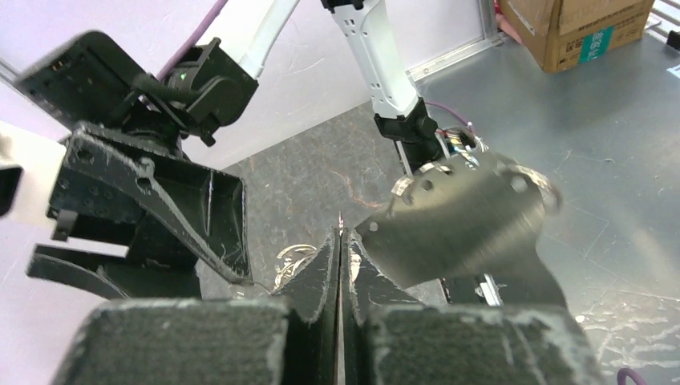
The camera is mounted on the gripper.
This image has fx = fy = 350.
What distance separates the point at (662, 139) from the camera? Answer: approx. 511 millimeters
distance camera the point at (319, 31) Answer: approx. 792 millimeters
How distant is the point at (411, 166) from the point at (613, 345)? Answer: approx. 405 millimeters
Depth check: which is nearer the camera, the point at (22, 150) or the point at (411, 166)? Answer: the point at (22, 150)
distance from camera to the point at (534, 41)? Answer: approx. 664 millimeters
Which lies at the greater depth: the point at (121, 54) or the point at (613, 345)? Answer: the point at (613, 345)
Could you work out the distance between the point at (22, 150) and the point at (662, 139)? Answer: approx. 731 millimeters
